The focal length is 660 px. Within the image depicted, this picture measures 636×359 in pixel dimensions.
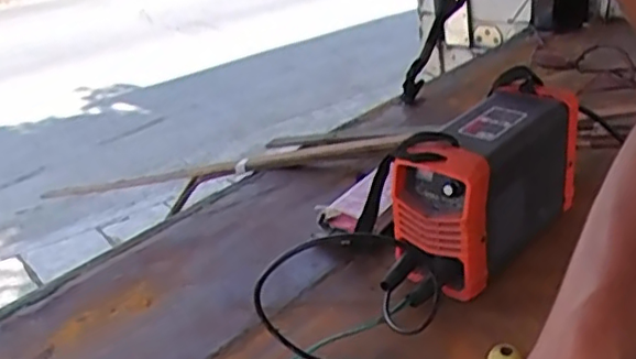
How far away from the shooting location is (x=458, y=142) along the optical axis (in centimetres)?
71.1

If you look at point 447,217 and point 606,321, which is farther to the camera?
point 447,217

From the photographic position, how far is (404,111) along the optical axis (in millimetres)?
1277

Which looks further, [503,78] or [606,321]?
[503,78]

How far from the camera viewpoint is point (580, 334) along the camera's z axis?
307mm

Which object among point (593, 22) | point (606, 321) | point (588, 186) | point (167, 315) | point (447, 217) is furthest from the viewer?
point (593, 22)

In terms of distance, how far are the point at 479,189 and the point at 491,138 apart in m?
0.09

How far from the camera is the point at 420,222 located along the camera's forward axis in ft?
2.36

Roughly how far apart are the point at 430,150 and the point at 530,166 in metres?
0.14

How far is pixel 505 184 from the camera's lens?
72.0cm

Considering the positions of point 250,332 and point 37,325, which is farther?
point 37,325

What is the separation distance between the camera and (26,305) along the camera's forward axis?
81.5 cm

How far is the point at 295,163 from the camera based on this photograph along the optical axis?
111.2cm

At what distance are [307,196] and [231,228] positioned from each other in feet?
0.46

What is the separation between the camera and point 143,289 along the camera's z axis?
825 mm

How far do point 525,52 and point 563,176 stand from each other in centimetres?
87.9

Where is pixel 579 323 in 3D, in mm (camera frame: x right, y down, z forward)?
(125, 68, 314)

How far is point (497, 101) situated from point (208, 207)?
1.495 feet

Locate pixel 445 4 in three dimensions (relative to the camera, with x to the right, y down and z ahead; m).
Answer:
(0.257, -0.353, 1.332)

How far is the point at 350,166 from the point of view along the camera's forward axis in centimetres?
107.1

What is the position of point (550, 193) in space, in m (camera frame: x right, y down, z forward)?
(0.283, 0.017, 0.802)

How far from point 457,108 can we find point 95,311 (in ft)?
2.75

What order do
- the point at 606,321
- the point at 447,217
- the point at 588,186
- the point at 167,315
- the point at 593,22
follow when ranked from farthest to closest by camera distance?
the point at 593,22, the point at 588,186, the point at 167,315, the point at 447,217, the point at 606,321
